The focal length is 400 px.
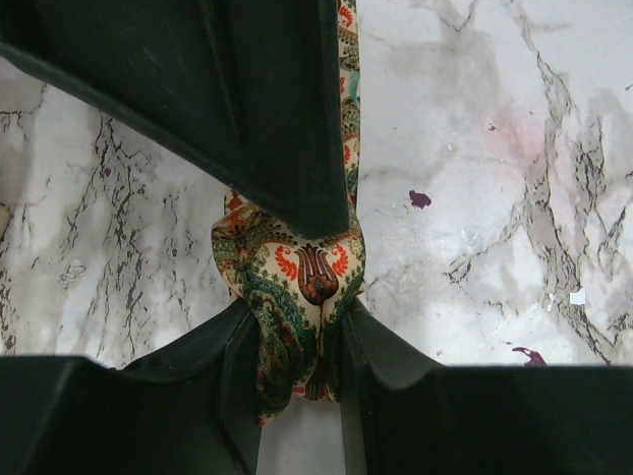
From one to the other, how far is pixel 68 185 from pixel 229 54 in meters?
0.116

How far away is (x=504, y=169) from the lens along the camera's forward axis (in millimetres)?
174

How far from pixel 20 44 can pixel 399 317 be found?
137 millimetres

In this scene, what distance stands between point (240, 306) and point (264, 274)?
0.013m

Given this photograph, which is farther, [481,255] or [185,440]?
[481,255]

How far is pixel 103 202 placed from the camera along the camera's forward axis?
160 mm

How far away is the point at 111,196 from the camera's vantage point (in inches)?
6.33

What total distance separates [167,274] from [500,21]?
0.193 metres

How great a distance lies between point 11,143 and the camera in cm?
16.4

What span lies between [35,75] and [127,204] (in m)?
0.093

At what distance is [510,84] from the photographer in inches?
7.26

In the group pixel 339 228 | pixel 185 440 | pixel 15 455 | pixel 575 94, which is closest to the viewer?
pixel 15 455

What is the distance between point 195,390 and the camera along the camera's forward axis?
0.203 feet

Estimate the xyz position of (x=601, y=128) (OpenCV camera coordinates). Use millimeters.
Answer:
(131, -50, 182)

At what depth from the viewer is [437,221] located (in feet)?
0.545

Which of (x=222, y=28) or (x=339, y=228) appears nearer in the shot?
(x=222, y=28)

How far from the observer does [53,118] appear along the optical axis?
0.167 meters

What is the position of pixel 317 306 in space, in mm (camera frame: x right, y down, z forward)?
(0, 19, 111)

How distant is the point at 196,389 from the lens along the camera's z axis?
0.062 m

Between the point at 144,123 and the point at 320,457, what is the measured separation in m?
0.125

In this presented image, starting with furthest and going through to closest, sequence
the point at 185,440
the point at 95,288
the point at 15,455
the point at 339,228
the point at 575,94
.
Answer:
the point at 575,94 > the point at 95,288 > the point at 339,228 > the point at 185,440 > the point at 15,455

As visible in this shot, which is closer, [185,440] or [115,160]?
[185,440]

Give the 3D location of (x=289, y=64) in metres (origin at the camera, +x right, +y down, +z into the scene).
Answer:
(-0.006, -0.036, 0.084)
